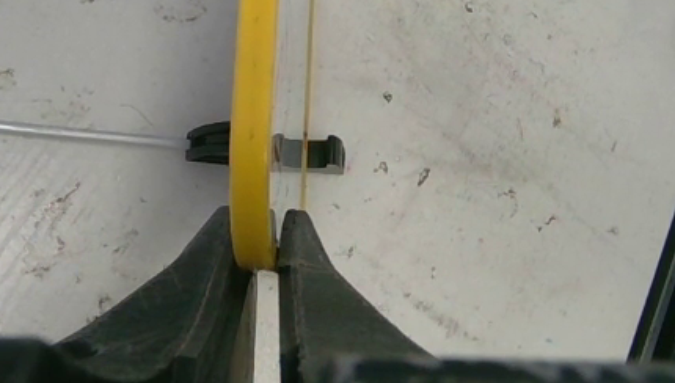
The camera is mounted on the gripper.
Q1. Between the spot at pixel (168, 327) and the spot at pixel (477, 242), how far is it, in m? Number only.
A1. 0.293

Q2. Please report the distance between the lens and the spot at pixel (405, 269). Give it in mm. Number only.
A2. 341

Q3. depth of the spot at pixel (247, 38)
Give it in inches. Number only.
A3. 3.7

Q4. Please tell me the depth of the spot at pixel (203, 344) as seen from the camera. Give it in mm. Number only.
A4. 78

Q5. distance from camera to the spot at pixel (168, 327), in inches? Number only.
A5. 3.3

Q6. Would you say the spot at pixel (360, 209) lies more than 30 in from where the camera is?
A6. No.

